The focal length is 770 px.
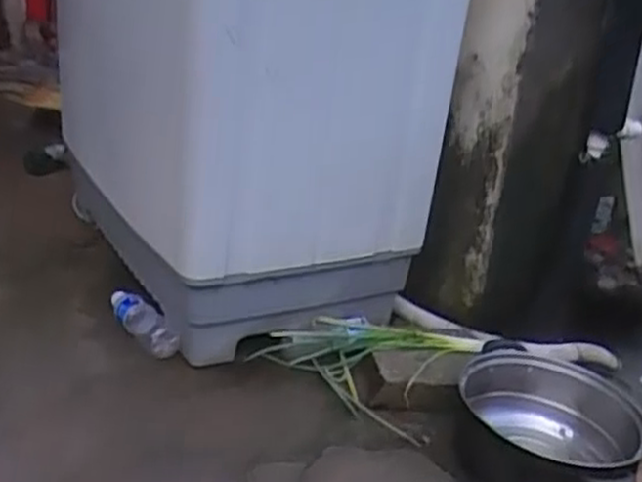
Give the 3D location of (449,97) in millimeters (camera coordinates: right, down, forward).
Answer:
(263, -293, 1571)

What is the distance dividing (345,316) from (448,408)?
28.9 centimetres

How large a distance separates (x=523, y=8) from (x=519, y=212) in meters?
0.394

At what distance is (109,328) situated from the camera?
1521 mm

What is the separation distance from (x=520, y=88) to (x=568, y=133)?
0.141 meters

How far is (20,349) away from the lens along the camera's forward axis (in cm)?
151.9

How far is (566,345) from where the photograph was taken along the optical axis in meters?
1.669

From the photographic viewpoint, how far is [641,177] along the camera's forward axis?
1.755 metres

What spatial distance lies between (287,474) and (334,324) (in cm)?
37.9

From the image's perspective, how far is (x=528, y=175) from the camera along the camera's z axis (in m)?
1.497

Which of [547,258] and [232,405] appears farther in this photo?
[547,258]

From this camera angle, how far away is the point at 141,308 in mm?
1487

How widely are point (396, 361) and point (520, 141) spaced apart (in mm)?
486

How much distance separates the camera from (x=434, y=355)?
1.448m

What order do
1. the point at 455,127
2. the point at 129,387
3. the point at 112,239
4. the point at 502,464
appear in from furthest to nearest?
the point at 112,239 > the point at 455,127 > the point at 129,387 > the point at 502,464

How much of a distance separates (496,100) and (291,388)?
667 millimetres

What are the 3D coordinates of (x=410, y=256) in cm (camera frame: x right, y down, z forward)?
(18.2, 3.2, 155.8)

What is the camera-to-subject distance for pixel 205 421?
1338mm

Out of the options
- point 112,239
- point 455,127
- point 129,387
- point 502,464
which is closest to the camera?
point 502,464

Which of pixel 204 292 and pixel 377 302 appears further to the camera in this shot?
pixel 377 302

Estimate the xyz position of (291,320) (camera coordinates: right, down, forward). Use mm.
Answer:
(-54, 146, 1418)

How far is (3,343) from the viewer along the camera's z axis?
155.0 cm

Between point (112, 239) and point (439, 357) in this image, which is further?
point (112, 239)
